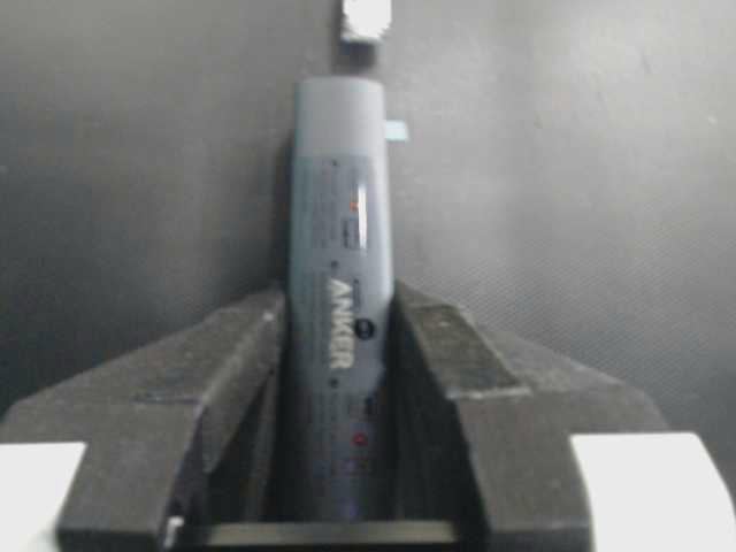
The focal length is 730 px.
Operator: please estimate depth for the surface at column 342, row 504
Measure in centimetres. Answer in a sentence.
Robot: The surface at column 342, row 504 lies at roughly 14 centimetres from the camera.
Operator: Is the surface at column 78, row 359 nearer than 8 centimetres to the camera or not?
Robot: no
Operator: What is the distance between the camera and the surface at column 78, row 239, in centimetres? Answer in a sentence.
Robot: The estimated depth of the surface at column 78, row 239 from the camera is 15 centimetres.
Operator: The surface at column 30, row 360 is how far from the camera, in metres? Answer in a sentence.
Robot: Relative to the camera, the surface at column 30, row 360 sits at a depth of 0.14 metres.
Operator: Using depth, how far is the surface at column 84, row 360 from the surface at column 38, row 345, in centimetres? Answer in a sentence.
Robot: The distance from the surface at column 84, row 360 to the surface at column 38, row 345 is 1 centimetre.
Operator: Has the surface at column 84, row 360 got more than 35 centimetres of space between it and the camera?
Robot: no
